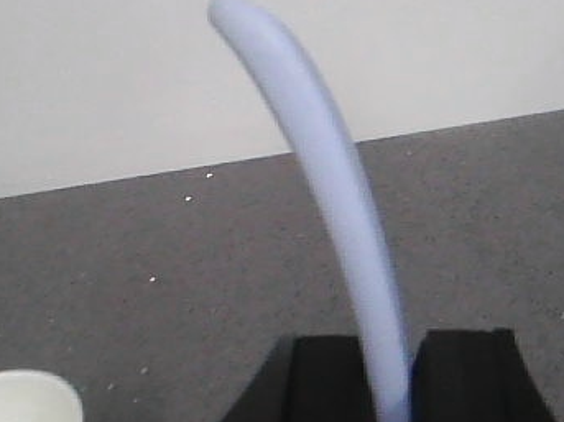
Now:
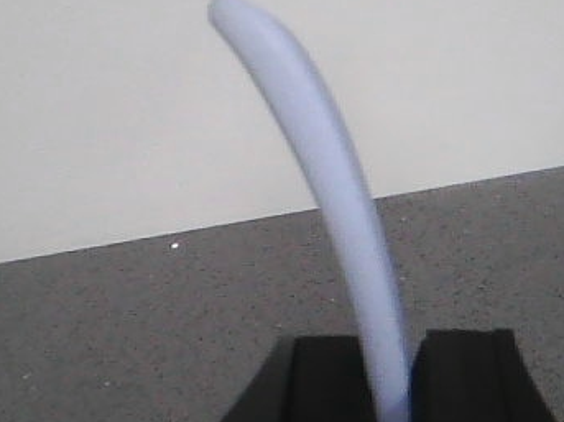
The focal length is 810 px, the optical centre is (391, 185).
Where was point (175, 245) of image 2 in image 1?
[209, 176]
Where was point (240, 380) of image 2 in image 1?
[267, 274]
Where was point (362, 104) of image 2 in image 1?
[373, 52]
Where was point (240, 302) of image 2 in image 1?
[266, 218]
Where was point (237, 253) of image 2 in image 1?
[263, 182]
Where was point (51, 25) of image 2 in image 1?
out of view
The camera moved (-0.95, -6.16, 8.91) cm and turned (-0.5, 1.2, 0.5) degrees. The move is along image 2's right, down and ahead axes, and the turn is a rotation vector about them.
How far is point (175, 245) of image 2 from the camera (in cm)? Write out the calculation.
Same point in image 1: (209, 176)
Lens distortion: small
Without the rotation = (209, 176) rotated by (0.5, -1.2, -0.5) degrees = (191, 171)
Shift in y = 171 - 245 = -74 px
Pixels from centre = 171 - 185 = -14 px
Depth = (focal length × move down - pixels from centre × move ahead) / shift = (810 × (-6.16) - (-14) × 8.91) / (-74) = (-4989.6 - (-124.74)) / (-74) = -4864.86 / (-74) = 65.7 cm
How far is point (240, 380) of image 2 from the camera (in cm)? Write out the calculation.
Same point in image 1: (267, 274)
Lens distortion: small
Without the rotation = (267, 274) rotated by (0.5, -1.2, -0.5) degrees = (250, 268)
Shift in y = 268 - 380 = -112 px
Pixels from centre = 268 - 185 = 83 px
Depth = (focal length × move down - pixels from centre × move ahead) / shift = (810 × (-6.16) - 83 × 8.91) / (-112) = (-4989.6 - 739.53) / (-112) = -5729.13 / (-112) = 51.2 cm
